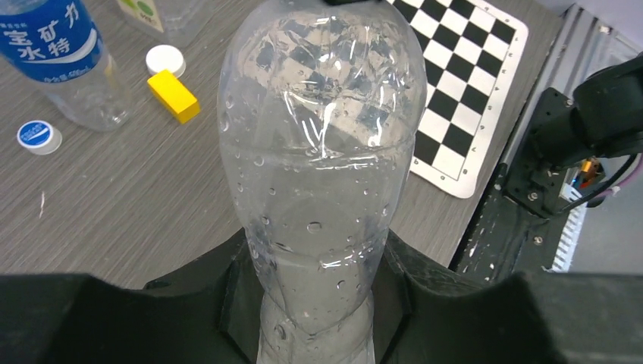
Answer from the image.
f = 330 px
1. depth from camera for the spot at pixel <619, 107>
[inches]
About 12.6 inches.
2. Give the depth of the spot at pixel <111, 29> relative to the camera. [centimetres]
It's 37.1 centimetres away.
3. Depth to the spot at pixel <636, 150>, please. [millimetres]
It's about 330 millimetres away.
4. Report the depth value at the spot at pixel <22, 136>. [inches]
Estimated at 12.0 inches.
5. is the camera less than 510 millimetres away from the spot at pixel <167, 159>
yes
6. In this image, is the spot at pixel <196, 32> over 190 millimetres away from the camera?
yes
